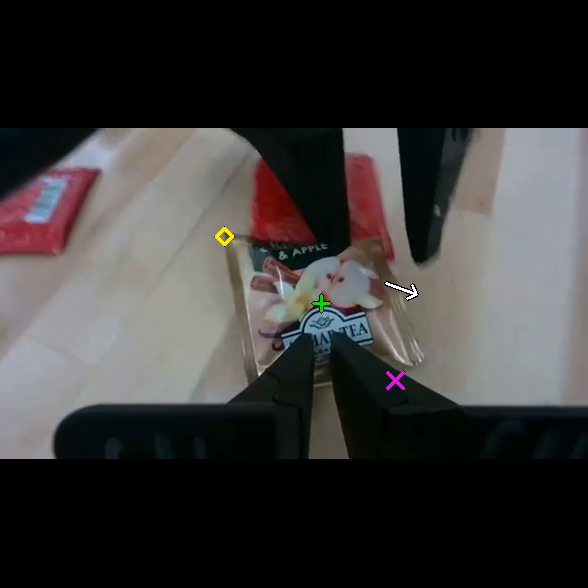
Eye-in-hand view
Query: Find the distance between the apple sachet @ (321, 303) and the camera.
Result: about 10.8 cm
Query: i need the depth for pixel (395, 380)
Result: about 6.9 cm
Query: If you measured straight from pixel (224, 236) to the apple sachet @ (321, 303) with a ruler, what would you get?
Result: about 5.1 cm
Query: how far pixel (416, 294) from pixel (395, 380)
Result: about 4.9 cm
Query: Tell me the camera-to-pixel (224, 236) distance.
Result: about 12.5 cm
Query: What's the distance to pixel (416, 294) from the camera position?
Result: about 10.9 cm
